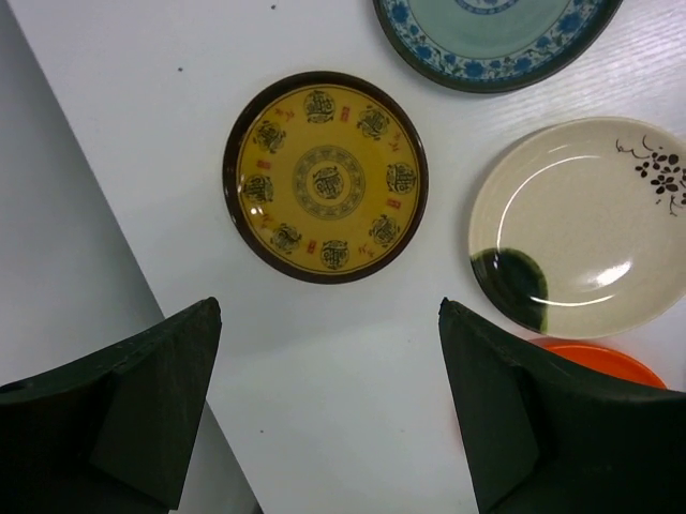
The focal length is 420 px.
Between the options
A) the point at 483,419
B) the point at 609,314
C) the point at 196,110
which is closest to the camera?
the point at 483,419

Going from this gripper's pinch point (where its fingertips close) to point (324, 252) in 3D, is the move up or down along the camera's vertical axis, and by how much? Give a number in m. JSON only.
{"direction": "up", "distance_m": 0.023}

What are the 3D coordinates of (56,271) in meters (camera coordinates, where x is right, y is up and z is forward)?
(-0.260, -0.012, 0.371)

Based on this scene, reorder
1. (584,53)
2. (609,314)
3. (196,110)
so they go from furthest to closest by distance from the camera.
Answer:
(196,110) → (609,314) → (584,53)

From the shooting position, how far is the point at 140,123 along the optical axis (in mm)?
331

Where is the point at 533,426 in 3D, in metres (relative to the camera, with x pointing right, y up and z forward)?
(0.034, -0.031, 0.076)

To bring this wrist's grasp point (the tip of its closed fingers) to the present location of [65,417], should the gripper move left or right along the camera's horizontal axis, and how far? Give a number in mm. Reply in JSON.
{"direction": "left", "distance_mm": 39}

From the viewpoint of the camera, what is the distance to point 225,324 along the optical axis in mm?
368

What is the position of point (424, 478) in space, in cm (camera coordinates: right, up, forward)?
(7.0, -19.9, 37.5)

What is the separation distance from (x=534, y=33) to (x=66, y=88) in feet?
1.149

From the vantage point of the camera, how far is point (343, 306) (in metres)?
0.342

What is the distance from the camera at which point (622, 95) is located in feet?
0.868

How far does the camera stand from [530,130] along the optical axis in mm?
280

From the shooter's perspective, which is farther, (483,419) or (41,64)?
(41,64)

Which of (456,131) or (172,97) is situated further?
(172,97)

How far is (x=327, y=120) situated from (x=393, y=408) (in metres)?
0.243

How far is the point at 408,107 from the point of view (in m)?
0.290

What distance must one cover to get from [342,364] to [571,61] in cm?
27.5

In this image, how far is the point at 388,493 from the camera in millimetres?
388

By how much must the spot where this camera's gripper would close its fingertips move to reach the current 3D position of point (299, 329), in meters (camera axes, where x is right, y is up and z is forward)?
(-0.033, -0.042, 0.206)

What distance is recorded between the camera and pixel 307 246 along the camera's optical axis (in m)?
0.330

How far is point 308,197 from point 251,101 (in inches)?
3.11

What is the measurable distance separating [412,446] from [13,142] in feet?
1.444

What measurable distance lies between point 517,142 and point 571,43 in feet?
0.212

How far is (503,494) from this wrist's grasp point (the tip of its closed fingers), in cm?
7.9

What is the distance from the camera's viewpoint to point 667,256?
0.281 meters

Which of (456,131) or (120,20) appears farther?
(120,20)
